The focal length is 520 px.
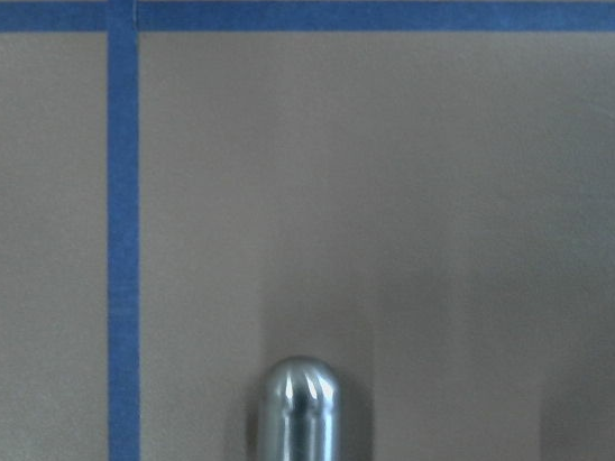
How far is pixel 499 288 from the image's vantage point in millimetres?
165

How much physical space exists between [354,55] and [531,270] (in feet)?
0.291

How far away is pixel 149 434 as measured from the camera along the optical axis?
0.166 m

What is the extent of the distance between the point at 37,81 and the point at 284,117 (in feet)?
0.257

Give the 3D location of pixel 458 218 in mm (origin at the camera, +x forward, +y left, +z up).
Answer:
(165, -48, 4)

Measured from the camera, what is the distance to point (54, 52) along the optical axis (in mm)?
165

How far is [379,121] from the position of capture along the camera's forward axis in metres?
0.165

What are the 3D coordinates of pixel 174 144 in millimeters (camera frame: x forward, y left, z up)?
(165, 42, 27)

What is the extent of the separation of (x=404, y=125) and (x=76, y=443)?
145 mm

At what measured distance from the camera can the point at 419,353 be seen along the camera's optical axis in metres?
0.166

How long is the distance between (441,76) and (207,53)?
0.074 m

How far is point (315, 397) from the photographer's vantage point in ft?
0.496

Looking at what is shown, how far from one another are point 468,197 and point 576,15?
0.222ft

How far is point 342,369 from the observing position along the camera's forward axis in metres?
0.165

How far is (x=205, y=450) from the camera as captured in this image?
0.543ft

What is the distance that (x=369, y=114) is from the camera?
16.5 cm

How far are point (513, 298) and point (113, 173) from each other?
133 mm

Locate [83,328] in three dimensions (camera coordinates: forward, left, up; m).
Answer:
(0.165, 0.071, -0.031)
